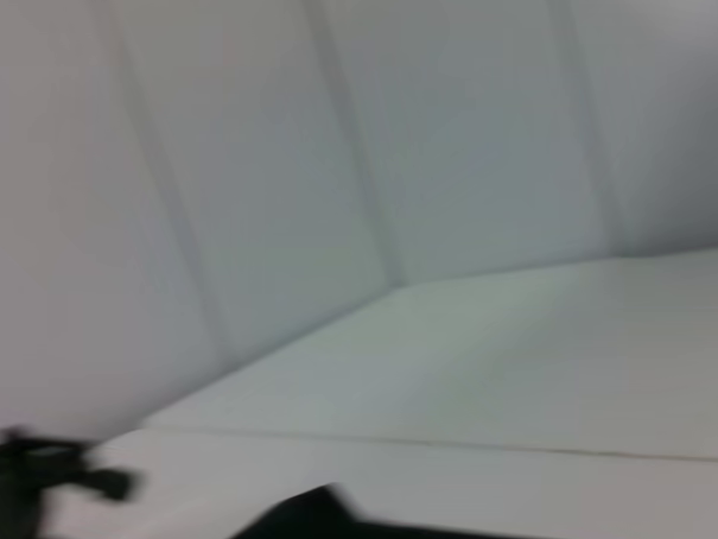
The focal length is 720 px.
* **point x=45, y=306 vs point x=275, y=170 nearer camera:** point x=45, y=306
* **point x=495, y=68 vs point x=68, y=160 farther:** point x=495, y=68
* **distance camera to point x=199, y=241:** 101 cm
* **point x=204, y=496 distance from lens:** 61 cm
* **lens-to-point x=198, y=420 distance:** 84 cm
* **Euclidean distance point x=198, y=420 to point x=204, y=496:** 25 cm
* **d(point x=199, y=241, point x=495, y=68):** 50 cm
